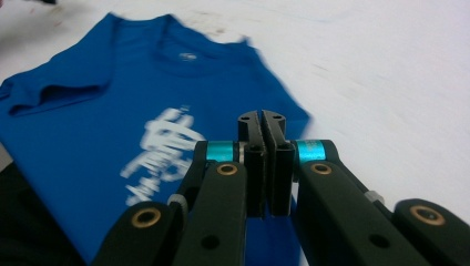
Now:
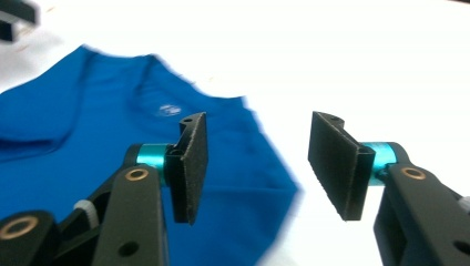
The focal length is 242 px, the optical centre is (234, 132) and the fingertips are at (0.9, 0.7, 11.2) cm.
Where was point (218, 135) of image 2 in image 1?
[229, 72]
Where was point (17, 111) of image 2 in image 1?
[67, 69]
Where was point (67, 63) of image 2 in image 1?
[99, 30]
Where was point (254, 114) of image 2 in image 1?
[257, 52]
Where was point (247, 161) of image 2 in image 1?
[253, 86]
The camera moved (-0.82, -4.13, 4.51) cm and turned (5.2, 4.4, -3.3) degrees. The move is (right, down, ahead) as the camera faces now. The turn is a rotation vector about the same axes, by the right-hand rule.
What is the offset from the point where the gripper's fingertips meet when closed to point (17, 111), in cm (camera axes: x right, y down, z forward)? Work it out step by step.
In image 1: (67, 69)
Lens distortion: small
With the camera's turn undone = (67, 69) rotated by (-5.2, -4.4, 3.3) degrees = (46, 79)
Shift in y = 79 - 111 = -32 px
Pixels from centre = 79 - 132 = -53 px
Depth = (focal length * move down - pixels from centre * move ahead) / shift = (242 * (-4.13) - (-53) * 4.51) / (-32) = (-999.46 - (-239.03)) / (-32) = -760.43 / (-32) = 23.8 cm
Right of the camera ~ -21.6 cm
Down from the camera ~ -2.1 cm
Offset = (right, down, depth) - fingertips = (-21.6, -2.1, 23.8) - (0.9, 0.7, 11.2) = (-22.5, -2.8, 12.6) cm
Between the fingers? no
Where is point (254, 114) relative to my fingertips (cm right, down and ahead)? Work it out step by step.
In image 1: (257, 52)
Lens distortion: small
With the camera's turn undone = (257, 52) rotated by (-5.2, -4.4, 3.3) degrees = (242, 77)
Shift in y = 77 - 114 = -37 px
Pixels from centre = 77 - 132 = -55 px
Depth = (focal length * move down - pixels from centre * move ahead) / shift = (242 * (-4.13) - (-55) * 4.51) / (-37) = (-999.46 - (-248.05)) / (-37) = -751.41 / (-37) = 20.3 cm
Right of the camera = (x - centre x) * depth / focal length = (254 - 234) * 20.3 / 242 = 1.7 cm
Down from the camera = (y - centre y) * depth / focal length = (114 - 132) * 20.3 / 242 = -1.5 cm
Offset = (right, down, depth) - fingertips = (1.7, -1.5, 20.3) - (0.9, 0.7, 11.2) = (0.8, -2.2, 9.1) cm
Between the fingers? no
